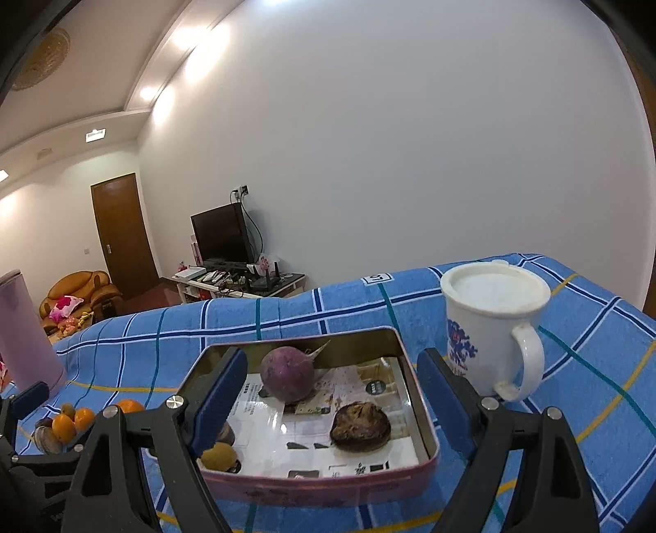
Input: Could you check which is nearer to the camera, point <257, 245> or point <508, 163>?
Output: Point <508, 163>
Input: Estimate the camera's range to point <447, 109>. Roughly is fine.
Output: 798 millimetres
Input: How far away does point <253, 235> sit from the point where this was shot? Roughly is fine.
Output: 1755 millimetres
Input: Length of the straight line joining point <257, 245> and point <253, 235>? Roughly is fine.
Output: 83 millimetres
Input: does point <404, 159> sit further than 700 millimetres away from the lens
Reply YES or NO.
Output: YES
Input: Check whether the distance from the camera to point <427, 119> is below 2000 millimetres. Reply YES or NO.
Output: YES
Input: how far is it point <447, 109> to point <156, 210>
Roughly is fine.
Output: 3745 millimetres
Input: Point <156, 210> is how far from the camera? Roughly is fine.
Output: 2944 millimetres
